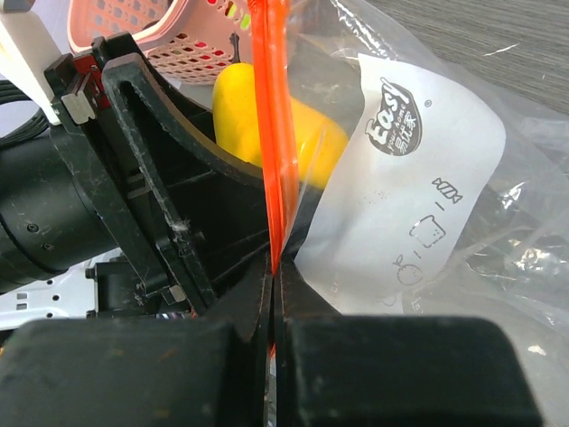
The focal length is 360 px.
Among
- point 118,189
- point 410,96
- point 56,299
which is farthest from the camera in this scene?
point 56,299

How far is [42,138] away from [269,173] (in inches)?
3.54

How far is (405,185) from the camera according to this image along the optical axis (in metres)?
0.143

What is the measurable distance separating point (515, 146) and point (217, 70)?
335mm

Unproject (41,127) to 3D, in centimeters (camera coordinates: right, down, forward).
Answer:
(-9.6, -3.4, 13.7)

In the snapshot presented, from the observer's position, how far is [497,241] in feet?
0.963

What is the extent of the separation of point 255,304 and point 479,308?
27.1 cm

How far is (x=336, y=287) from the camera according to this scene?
0.150 metres

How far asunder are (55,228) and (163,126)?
0.227 feet

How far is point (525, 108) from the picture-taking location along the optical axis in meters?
0.282

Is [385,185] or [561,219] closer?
[385,185]

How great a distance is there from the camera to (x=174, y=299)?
0.148m

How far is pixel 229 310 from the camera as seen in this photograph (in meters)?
0.084

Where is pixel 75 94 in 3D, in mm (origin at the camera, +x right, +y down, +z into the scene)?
(-64, -37, 108)

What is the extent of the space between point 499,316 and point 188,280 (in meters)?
0.271

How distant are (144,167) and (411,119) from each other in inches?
3.97

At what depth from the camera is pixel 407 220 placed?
0.474ft

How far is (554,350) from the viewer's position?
257mm

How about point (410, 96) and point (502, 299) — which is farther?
point (502, 299)

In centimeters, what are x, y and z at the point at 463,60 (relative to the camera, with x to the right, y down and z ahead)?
(15.9, -13.6, 31.5)

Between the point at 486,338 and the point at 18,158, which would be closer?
the point at 486,338

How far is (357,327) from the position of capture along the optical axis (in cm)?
3.4

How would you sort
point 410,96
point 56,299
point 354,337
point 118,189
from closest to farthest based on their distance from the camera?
1. point 354,337
2. point 118,189
3. point 410,96
4. point 56,299
